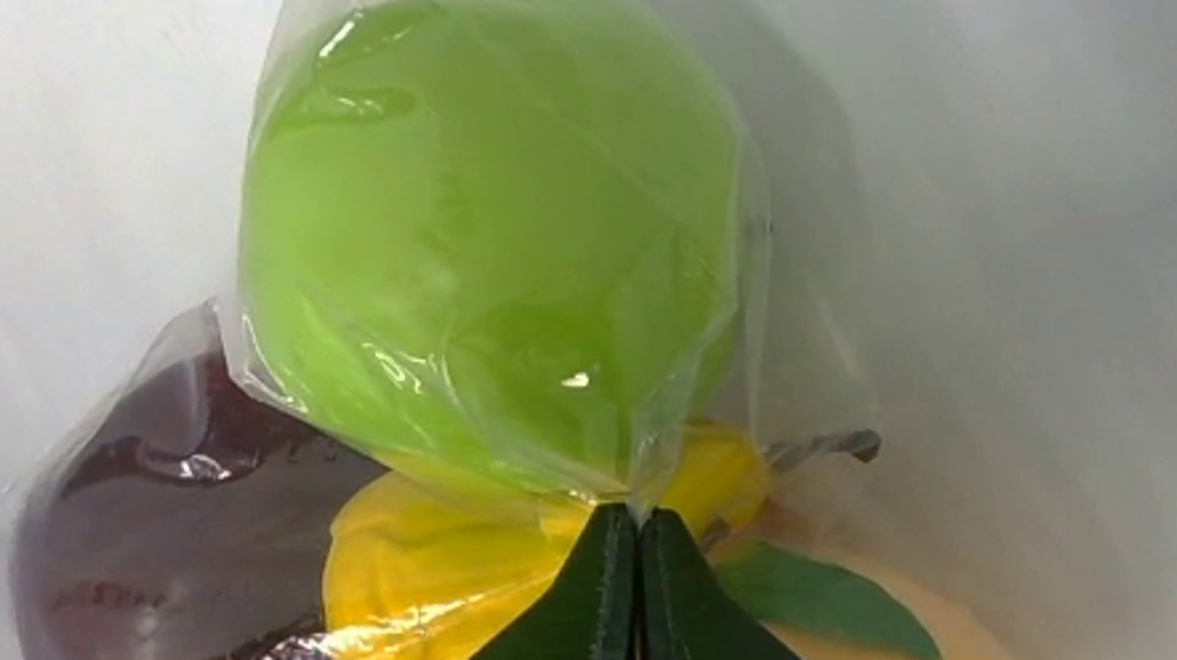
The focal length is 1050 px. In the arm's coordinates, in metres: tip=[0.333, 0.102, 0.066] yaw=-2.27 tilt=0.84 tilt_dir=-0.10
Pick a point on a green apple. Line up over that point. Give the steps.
Green apple: pixel (493, 184)
Going straight down, the gripper lands at: (791, 453)
Error right in the image ~ -0.019 m
Error up in the image ~ 0.048 m
Image right, in the arm's axes = (cos(yaw), sin(yaw)) = (cos(-2.27), sin(-2.27)) = (-0.644, -0.765)
Image up, in the arm's axes = (-sin(yaw), cos(yaw)) = (0.765, -0.644)
Move = error right * image right + error up * image up = -0.019 * (-0.644, -0.765) + 0.048 * (0.765, -0.644) = (0.049, -0.016) m
Target = tip + move = (0.333, 0.102) + (0.049, -0.016) = (0.382, 0.086) m
Distance to move = sqrt(0.049**2 + (-0.016)**2) = 0.052 m
Lined up already (within 0.02 m)? 0.052 >= 0.02, so no
